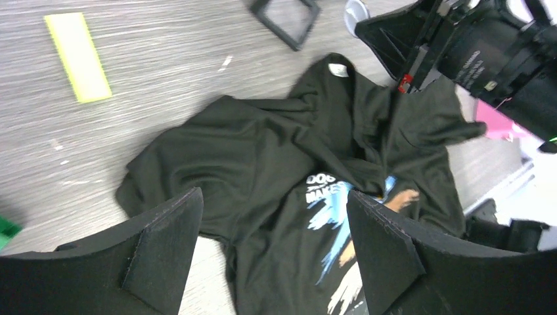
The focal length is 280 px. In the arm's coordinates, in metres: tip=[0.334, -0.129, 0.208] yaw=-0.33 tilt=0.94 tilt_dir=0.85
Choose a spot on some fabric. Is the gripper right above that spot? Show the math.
Fabric: at (275, 155)
Going straight down, the gripper lands at: (203, 172)
Gap right in the image ≈ 0.096 m
Gap up in the image ≈ 0.015 m
Image right, in the arm's axes = (cos(yaw), sin(yaw)) = (cos(-0.33), sin(-0.33)) = (0.946, -0.324)
Image up, in the arm's axes = (-sin(yaw), cos(yaw)) = (0.324, 0.946)
Move = gap right × image right + gap up × image up = 0.096 × (0.946, -0.324) + 0.015 × (0.324, 0.946) = (0.096, -0.017) m
New position = tip + move = (0.334, -0.129) + (0.096, -0.017) = (0.430, -0.146) m
Length of the move = √(0.096² + (-0.017)²) = 0.097 m
Lined up (within 0.02 m)? 0.097 ≥ 0.02, so no
